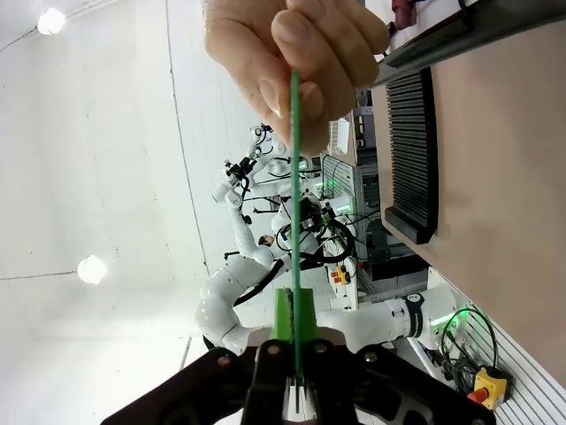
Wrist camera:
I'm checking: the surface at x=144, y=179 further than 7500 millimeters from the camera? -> No.
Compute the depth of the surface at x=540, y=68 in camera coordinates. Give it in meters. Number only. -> 0.251
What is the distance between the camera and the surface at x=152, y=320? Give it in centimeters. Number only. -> 445.1
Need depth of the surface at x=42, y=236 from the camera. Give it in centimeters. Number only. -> 481.5
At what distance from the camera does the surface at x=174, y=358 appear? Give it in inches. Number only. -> 145.7
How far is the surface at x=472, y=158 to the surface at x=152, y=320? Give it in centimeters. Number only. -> 492.1
